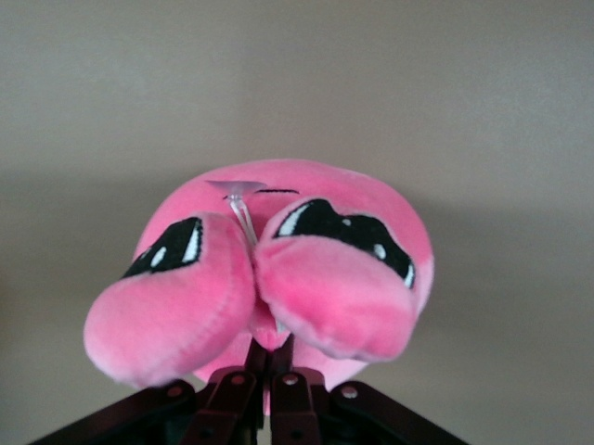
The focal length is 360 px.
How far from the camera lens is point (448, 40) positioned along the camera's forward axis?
27.5cm

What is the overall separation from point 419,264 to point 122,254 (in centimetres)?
25.7

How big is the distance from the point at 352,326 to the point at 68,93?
0.30 metres

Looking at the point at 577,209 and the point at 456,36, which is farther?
the point at 577,209

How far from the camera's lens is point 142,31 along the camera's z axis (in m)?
0.28

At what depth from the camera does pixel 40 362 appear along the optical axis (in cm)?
34.8

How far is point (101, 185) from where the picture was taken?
30.6 cm

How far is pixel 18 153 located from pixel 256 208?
9.78 inches

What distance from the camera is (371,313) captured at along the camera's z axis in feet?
0.43

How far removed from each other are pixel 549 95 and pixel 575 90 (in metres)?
0.02

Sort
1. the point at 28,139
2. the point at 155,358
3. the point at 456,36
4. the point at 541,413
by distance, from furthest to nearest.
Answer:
the point at 541,413, the point at 28,139, the point at 456,36, the point at 155,358

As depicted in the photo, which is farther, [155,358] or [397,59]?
[397,59]

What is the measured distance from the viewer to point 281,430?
0.290 ft

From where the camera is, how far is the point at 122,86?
288mm

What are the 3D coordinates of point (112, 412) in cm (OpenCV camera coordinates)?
(-5.3, 5.3, 10.1)

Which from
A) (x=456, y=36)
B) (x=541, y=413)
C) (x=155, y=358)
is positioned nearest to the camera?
(x=155, y=358)

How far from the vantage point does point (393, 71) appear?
281mm

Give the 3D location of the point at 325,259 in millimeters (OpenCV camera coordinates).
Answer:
(10, 14, 144)

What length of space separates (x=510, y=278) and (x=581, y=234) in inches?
2.71

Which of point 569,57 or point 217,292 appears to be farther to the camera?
point 569,57

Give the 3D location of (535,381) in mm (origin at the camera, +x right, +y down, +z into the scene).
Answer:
(226, 151, 340)

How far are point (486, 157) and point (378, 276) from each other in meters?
0.21

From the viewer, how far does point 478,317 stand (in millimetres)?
326
